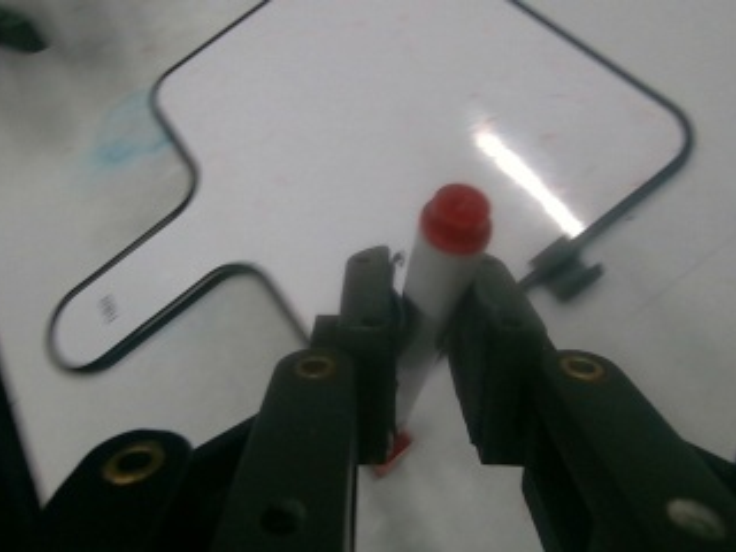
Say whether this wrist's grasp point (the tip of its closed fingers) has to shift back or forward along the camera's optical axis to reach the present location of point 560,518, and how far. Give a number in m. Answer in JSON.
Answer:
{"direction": "back", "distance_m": 0.050}

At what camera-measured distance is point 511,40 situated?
213 mm

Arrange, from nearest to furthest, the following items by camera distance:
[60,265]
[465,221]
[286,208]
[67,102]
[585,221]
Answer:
1. [465,221]
2. [585,221]
3. [286,208]
4. [60,265]
5. [67,102]

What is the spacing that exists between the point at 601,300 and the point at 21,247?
0.258 m

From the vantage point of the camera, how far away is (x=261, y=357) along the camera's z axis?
0.190 meters

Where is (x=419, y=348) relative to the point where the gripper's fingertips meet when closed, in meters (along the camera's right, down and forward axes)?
(-0.002, 0.008, -0.016)

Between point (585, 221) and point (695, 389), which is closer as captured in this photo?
point (695, 389)

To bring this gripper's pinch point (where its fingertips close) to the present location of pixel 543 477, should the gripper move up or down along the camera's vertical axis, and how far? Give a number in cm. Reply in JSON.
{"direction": "down", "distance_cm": 2.1}

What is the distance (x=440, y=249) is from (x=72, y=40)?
316 millimetres

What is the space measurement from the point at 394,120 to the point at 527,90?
0.056 meters

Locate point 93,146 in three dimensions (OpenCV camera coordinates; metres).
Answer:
(-0.141, -0.067, 0.259)

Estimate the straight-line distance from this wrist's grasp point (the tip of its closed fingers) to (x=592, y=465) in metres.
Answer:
0.061

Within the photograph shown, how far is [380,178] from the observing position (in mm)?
203

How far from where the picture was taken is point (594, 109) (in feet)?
0.623

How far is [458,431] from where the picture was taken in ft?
0.533

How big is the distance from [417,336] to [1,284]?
0.231 meters

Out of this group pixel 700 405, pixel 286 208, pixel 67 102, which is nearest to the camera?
pixel 700 405

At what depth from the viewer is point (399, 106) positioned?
0.214 m

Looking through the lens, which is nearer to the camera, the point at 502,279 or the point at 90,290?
the point at 502,279

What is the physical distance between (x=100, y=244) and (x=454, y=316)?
0.651ft

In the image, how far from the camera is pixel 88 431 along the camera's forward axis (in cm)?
19.6

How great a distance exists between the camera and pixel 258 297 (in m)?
0.199

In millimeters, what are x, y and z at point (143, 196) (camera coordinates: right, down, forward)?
(-105, -37, 237)

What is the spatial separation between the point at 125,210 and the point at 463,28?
6.94 inches

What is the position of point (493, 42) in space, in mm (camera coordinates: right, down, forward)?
(54, -101, 214)

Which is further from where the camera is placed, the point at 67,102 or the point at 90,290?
the point at 67,102

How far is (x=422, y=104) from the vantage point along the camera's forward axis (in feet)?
0.693
